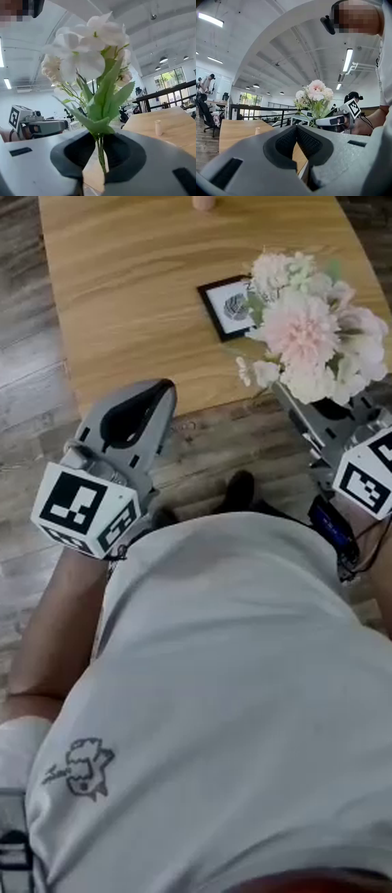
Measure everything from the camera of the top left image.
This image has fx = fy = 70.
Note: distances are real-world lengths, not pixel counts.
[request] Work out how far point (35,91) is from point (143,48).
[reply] 7.92 m
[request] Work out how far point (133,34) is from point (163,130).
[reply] 4.06 m
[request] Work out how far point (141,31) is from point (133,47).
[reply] 1.24 m
